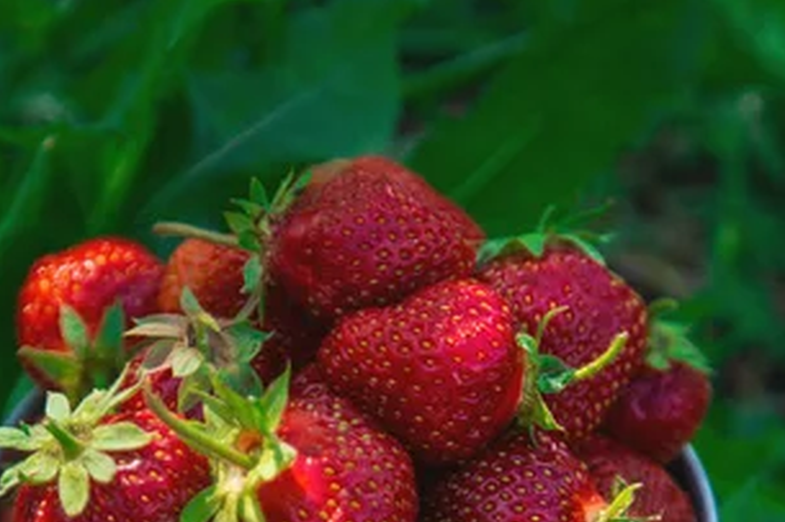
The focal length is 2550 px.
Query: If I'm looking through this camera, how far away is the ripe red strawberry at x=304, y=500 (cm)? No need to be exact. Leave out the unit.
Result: 38
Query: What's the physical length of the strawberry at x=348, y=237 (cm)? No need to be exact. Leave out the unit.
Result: 5
